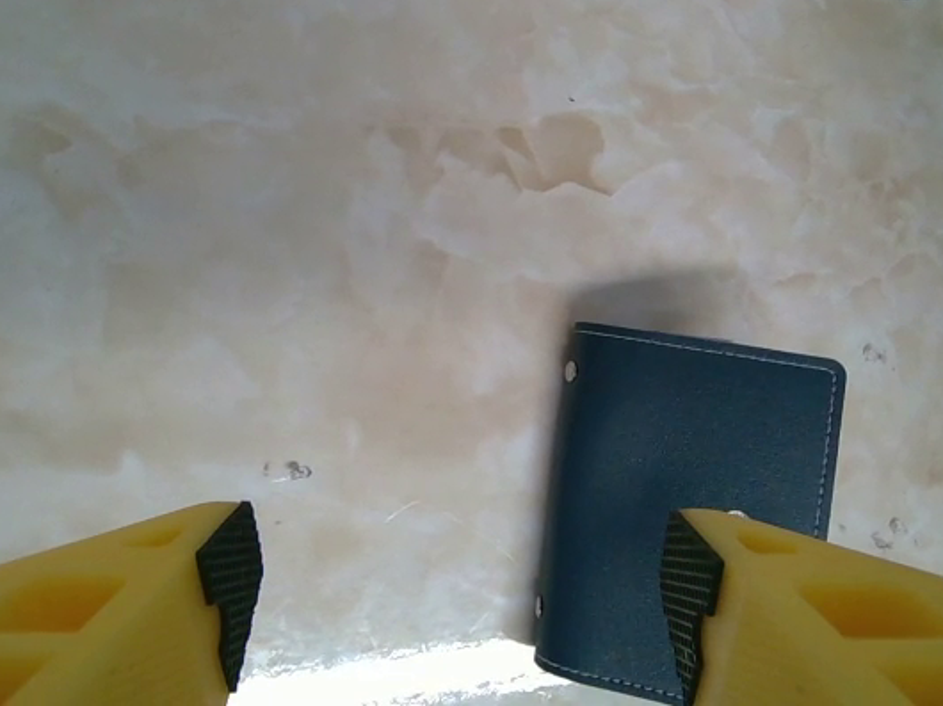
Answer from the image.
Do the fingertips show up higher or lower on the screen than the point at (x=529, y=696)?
higher
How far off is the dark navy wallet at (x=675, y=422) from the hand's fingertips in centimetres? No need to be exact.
13 cm
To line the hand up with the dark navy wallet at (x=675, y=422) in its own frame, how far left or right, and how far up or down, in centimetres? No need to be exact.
right by 6 cm, down by 6 cm
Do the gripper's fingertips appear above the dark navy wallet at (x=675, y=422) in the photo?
no
